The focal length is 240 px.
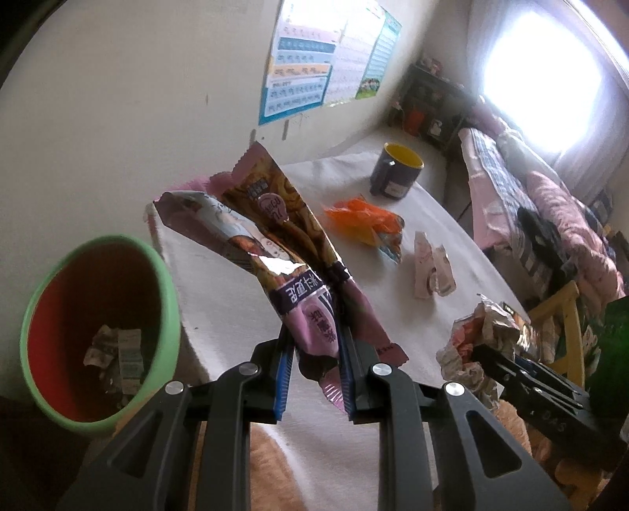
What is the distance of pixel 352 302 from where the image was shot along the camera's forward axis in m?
0.109

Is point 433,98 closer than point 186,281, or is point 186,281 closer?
point 186,281

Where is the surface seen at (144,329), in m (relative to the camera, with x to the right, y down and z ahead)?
(-0.277, 0.105, 0.311)

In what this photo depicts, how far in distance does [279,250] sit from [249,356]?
0.168 m

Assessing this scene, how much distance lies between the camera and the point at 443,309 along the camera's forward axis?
0.316 meters

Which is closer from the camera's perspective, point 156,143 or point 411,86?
point 156,143

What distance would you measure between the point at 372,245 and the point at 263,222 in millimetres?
250

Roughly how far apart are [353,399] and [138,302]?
34.7 centimetres

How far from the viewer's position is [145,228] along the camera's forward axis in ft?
1.499

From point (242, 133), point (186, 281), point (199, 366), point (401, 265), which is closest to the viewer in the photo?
point (199, 366)

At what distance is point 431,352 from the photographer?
0.895 feet

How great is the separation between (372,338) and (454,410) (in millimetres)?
61

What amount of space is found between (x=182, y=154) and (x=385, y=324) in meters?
0.527

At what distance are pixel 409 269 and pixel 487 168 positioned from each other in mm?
899

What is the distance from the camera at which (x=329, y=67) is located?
69.1 cm

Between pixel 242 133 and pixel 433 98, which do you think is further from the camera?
pixel 433 98

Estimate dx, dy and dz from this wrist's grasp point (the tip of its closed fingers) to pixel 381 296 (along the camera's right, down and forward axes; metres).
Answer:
(0.087, 0.006, 0.174)

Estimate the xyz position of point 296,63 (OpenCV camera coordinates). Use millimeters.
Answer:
(-55, -614, 543)

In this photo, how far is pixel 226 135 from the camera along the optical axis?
0.532 metres

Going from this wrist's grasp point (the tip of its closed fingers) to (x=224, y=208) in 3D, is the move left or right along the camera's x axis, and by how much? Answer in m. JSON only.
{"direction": "left", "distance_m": 0.036}

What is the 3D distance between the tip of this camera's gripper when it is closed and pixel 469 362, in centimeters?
11.7

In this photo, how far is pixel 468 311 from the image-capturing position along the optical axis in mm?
326

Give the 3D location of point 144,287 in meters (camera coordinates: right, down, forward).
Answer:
(-0.228, 0.030, 0.265)

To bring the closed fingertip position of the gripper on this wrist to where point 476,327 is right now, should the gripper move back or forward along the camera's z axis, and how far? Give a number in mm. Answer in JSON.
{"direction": "forward", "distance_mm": 21}

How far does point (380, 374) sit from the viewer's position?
0.073 meters

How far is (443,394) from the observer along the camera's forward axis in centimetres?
6.3

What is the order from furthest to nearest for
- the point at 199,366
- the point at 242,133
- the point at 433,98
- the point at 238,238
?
the point at 433,98, the point at 242,133, the point at 199,366, the point at 238,238
